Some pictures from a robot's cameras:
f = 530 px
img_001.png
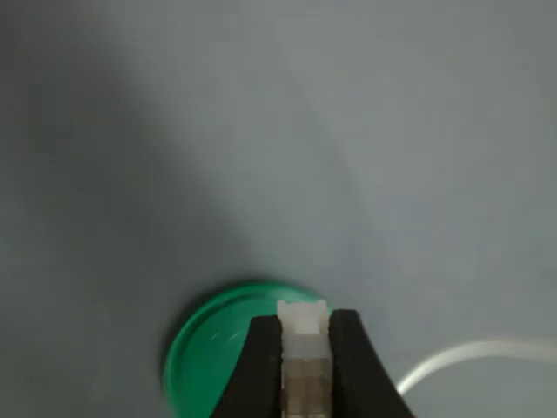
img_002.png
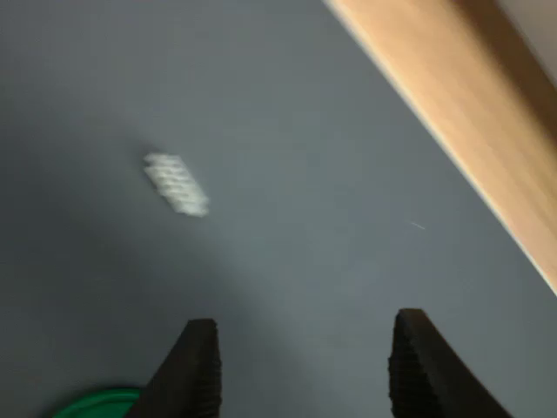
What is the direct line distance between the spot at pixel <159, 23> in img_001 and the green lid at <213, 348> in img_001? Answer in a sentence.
The Euclidean distance from the spot at pixel <159, 23> in img_001 to the green lid at <213, 348> in img_001 measures 132 millimetres.
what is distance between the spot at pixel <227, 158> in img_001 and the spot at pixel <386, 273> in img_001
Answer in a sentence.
Between the spot at pixel <227, 158> in img_001 and the spot at pixel <386, 273> in img_001, the distance is 85 millimetres.
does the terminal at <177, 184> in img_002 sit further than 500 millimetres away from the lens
No
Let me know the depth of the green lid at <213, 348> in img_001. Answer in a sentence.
From the lens, the green lid at <213, 348> in img_001 is about 225 millimetres away.
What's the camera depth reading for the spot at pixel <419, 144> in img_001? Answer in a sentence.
The distance between the lens and the spot at pixel <419, 144> in img_001 is 220 millimetres.
